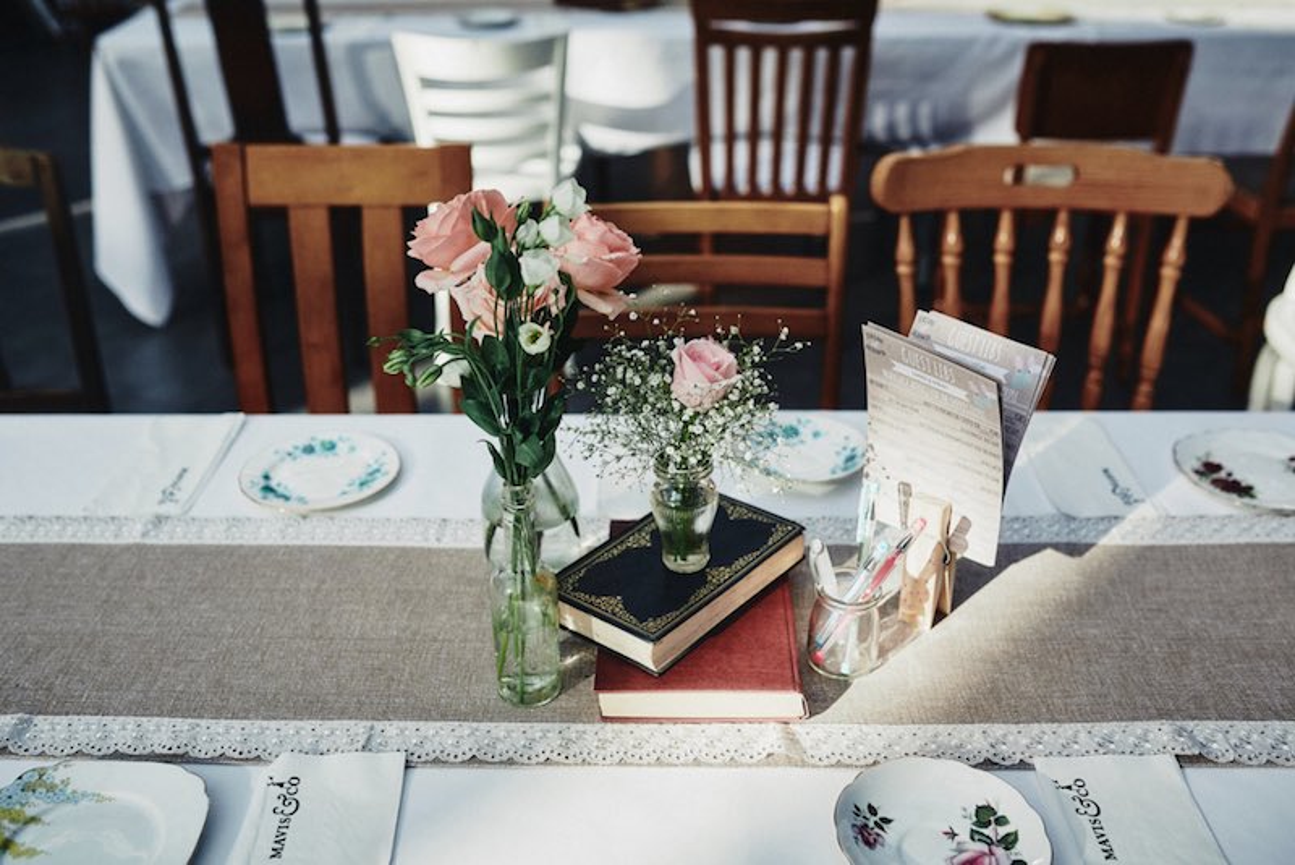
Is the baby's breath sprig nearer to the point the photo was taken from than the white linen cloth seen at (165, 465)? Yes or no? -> yes
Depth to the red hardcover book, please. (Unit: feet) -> 4.7 feet
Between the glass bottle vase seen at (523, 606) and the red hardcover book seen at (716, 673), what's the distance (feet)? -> 0.5 feet
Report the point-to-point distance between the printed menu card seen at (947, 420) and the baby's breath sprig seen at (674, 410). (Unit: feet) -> 0.8 feet
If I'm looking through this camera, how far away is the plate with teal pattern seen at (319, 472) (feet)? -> 5.9 feet
